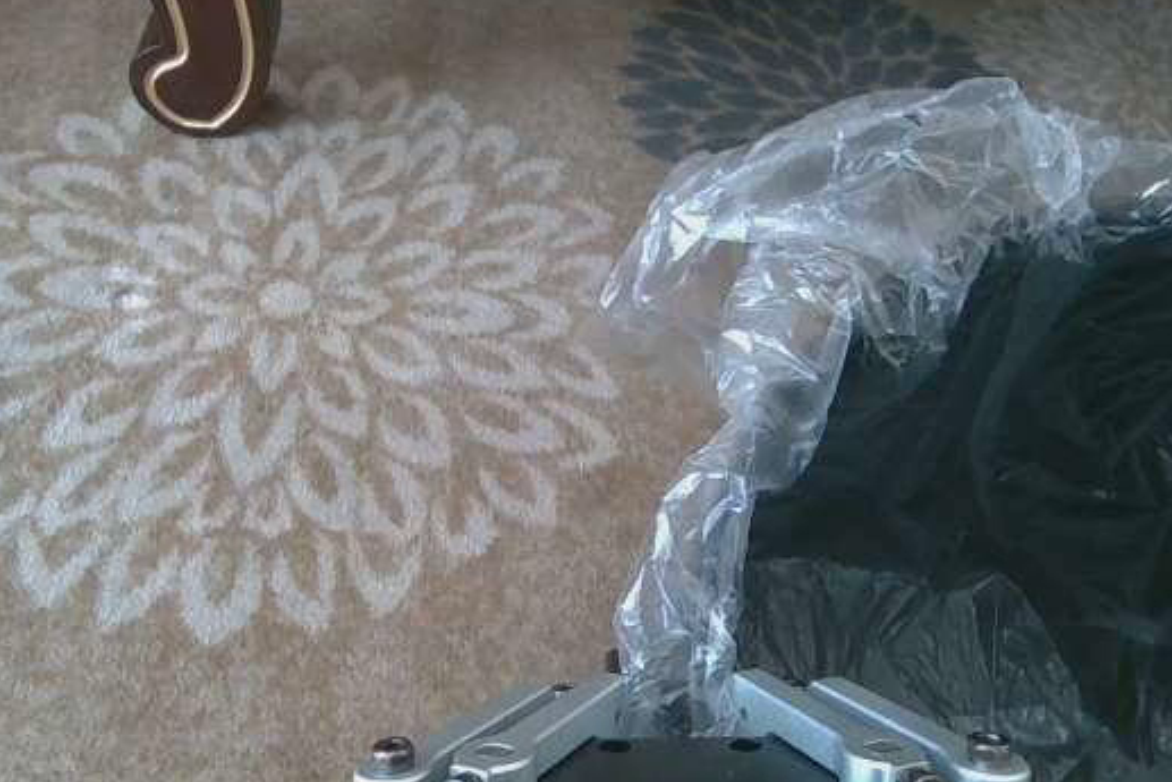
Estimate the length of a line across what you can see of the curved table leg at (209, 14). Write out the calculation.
Real span: about 7.6 cm
Opposite edges: (150, 19), (277, 9)
Span in the image = sqrt((277 - 150)^2 + (19 - 9)^2) = 127 px
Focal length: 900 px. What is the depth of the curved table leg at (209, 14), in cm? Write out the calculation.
Distance from the camera = focal length * real span / span in the image = 900 * 7.6 / 127 = 53.9 cm
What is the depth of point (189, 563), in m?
0.463
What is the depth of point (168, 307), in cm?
53.9
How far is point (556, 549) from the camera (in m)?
0.500
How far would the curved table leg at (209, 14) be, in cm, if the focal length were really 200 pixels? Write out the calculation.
Distance from the camera = focal length * real span / span in the image = 200 * 7.6 / 127 = 12.0 cm
